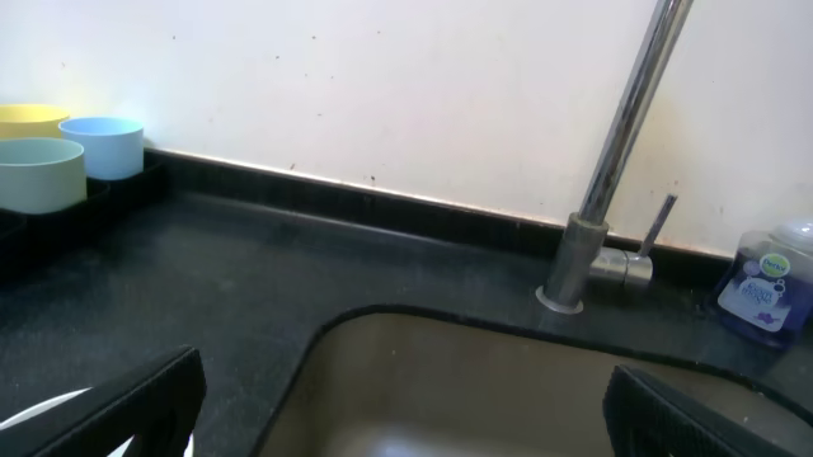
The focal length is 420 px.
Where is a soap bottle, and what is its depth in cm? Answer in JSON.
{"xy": [764, 292], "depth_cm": 40.8}
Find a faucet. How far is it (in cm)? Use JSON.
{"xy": [582, 260], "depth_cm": 39.3}
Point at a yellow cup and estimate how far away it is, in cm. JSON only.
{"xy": [29, 121], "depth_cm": 42.9}
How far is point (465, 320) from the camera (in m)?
0.382
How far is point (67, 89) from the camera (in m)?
0.501
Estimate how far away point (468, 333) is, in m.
0.377
